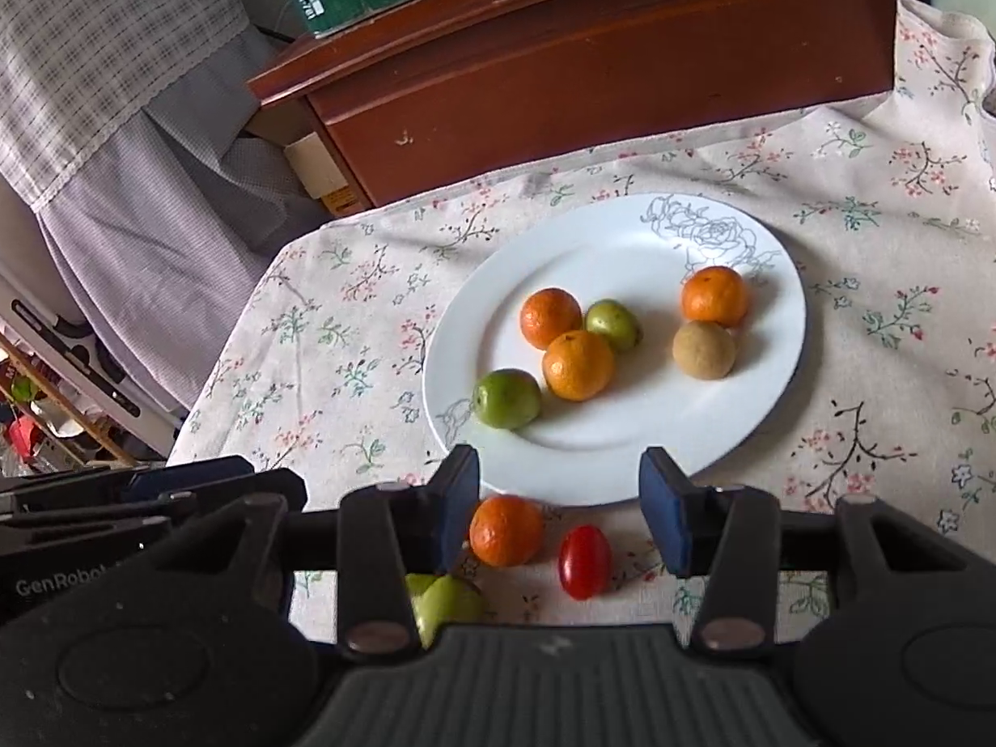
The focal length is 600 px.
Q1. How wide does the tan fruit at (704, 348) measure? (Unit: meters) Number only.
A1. 0.030

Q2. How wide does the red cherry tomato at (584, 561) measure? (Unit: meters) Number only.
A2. 0.022

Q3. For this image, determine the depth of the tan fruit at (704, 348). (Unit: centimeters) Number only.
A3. 26.2

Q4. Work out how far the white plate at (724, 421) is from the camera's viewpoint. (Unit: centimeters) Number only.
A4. 24.8

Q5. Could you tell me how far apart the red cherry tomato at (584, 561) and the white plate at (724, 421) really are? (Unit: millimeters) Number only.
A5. 84

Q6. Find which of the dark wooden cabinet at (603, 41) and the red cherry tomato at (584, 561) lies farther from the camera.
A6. dark wooden cabinet

